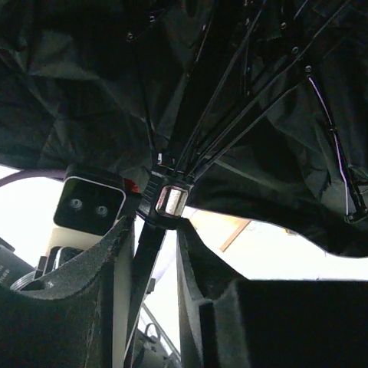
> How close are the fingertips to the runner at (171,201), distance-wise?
That's about 2.1 cm.
